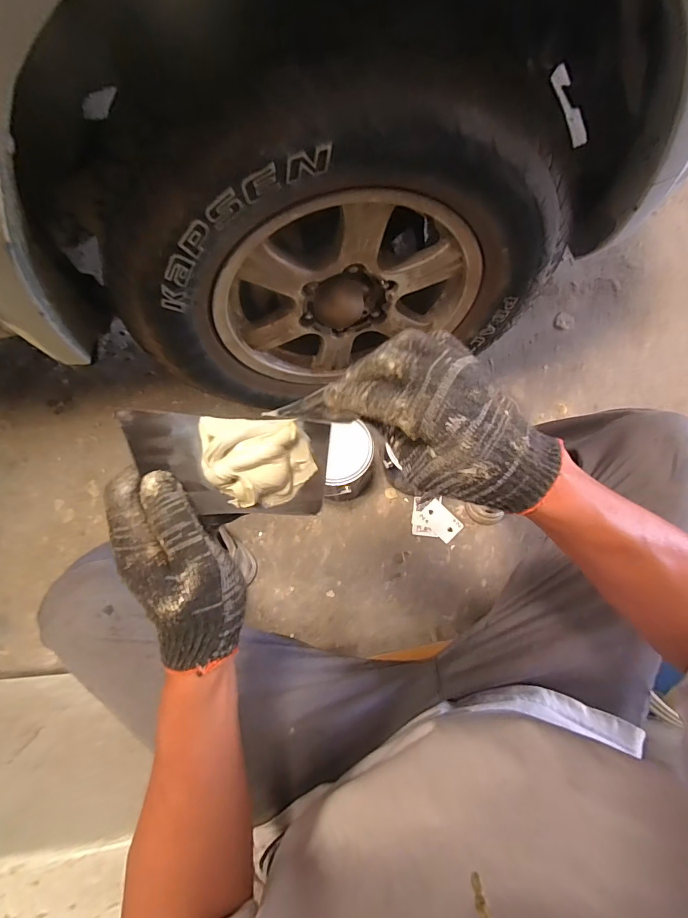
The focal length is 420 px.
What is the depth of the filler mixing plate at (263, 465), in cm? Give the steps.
Opposite edges: (126, 442), (327, 457)
Actual span ≈ 13.1 cm
Span in the image = √((327 − 126)² + (457 − 442)²) = 202 px
Distance from the camera = focal length × actual span ÷ span in the image = 420 × 13.1 ÷ 202 = 27.2 cm
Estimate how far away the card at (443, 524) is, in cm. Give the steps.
Opposite edges: (417, 510), (450, 542)
Actual span ≈ 10.0 cm
Span in the image = √((450 − 417)² + (542 − 510)²) = 46 px
Distance from the camera = focal length × actual span ÷ span in the image = 420 × 10.0 ÷ 46 = 91.3 cm
